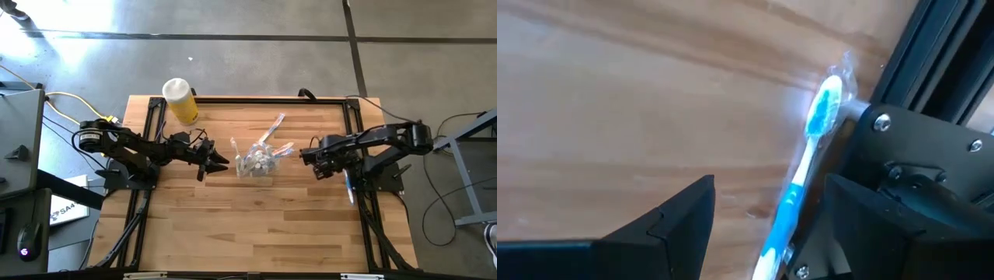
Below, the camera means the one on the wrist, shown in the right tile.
What is the up/down distance the TCP must travel in the tool frame to align with the black frame rail at (932,70)? [mm]

43 up

Straight-line distance, gripper fingertips to the blue toothbrush at (789,206)? [mm]

47

Exercise: find the lateral displacement from the fingertips to the black frame rail at (932,70). [mm]

92 to the right

How far forward of the tool tip is the black frame rail at (932,70), along the tool axis? [mm]

50

